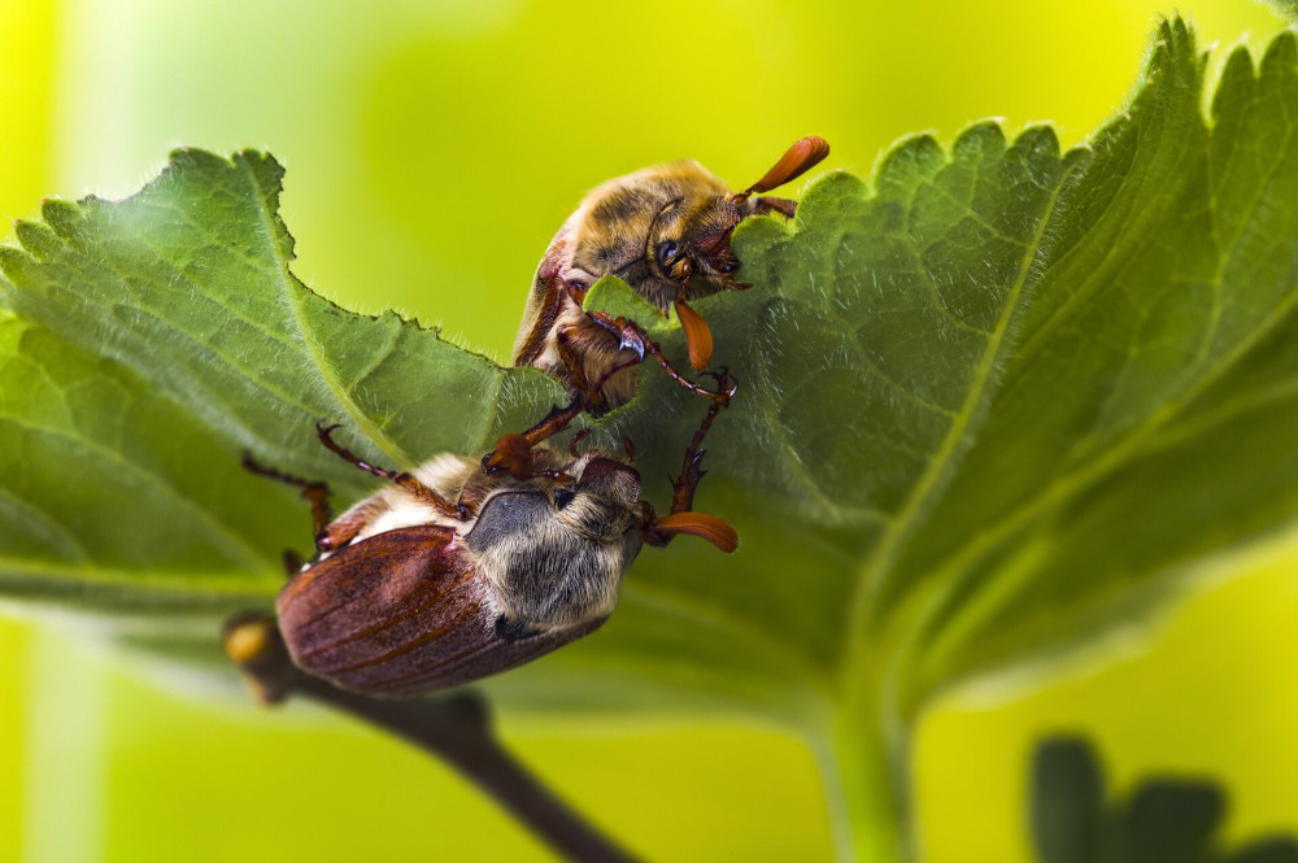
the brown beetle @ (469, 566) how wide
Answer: Approx. 1.2 cm
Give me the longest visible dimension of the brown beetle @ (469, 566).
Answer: Approx. 2.6 cm
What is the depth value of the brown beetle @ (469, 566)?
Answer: Approx. 9.2 cm
